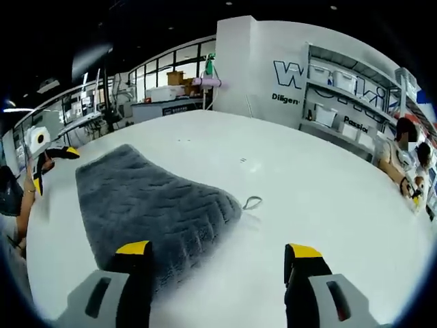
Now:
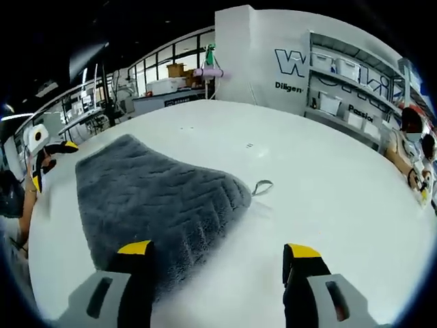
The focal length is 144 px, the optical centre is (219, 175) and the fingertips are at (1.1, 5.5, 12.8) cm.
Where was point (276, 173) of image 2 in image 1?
[268, 187]
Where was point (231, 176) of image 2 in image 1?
[224, 192]
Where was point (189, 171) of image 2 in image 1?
[186, 185]
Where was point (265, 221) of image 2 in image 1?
[254, 233]
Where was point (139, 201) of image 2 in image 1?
[140, 212]
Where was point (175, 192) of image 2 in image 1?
[172, 204]
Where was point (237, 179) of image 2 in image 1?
[229, 195]
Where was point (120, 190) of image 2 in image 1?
[121, 200]
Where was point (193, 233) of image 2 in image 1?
[190, 240]
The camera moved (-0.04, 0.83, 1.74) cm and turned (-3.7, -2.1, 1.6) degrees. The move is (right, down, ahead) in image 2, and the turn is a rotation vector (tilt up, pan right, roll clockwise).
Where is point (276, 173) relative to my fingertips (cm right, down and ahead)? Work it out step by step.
Match in image 1: (268, 187)
Lens distortion: small
Corrected for the turn = (268, 187) rotated by (3.7, 2.1, -1.6) degrees = (274, 176)
Disparity in y = 176 - 173 = 3 px, too small to triangulate
Depth by eye: about 24.4 cm
Right of the camera: about 10.2 cm
Down from the camera: about -0.4 cm
From the fingertips = (right, down, depth) - fingertips = (10.2, -0.4, 24.4) - (1.1, 5.5, 12.8) = (9.1, -5.9, 11.6) cm
If I closed now, would that point be between the fingertips? no
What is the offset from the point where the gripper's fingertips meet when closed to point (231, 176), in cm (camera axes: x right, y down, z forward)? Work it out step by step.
Match in image 1: (224, 192)
Lens distortion: small
Corrected for the turn = (224, 192) rotated by (3.7, 2.1, -1.6) degrees = (230, 182)
Disparity in y = 182 - 176 = 6 px, too small to triangulate
Depth by eye: about 15.2 cm
Right of the camera = (x - centre x) * depth / focal length = (231 - 219) * 15.2 / 144 = 1.3 cm
Down from the camera = (y - centre y) * depth / focal length = (176 - 175) * 15.2 / 144 = 0.1 cm
From the fingertips = (right, down, depth) - fingertips = (1.3, 0.1, 15.2) - (1.1, 5.5, 12.8) = (0.2, -5.4, 2.4) cm
If I closed now, would that point be between the fingertips? no
